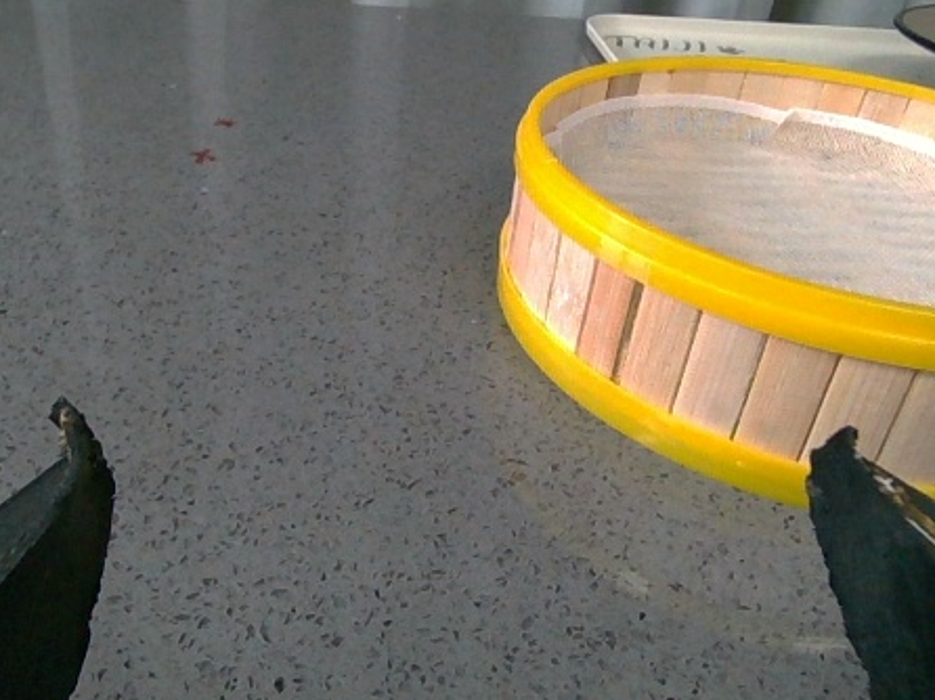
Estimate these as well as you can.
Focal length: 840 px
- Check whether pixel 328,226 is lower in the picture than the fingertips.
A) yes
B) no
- B)
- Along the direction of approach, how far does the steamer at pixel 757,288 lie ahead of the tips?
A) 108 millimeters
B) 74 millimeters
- A)
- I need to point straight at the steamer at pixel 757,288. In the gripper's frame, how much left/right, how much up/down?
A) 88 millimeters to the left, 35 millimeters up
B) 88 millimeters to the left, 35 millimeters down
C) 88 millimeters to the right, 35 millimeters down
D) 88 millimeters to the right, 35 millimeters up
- C)
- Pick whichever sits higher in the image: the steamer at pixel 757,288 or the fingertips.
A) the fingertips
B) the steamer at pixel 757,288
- B)
